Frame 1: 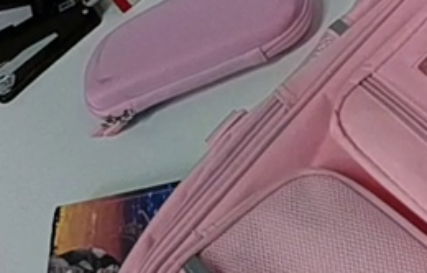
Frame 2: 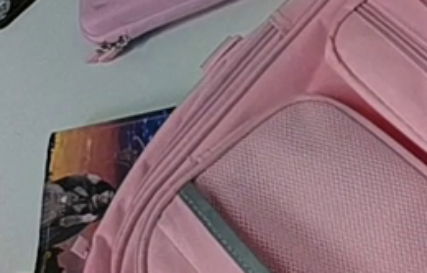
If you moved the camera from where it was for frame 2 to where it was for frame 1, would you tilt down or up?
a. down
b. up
b.
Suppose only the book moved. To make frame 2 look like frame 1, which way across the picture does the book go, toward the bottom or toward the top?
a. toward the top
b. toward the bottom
b.
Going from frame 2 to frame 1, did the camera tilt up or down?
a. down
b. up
b.
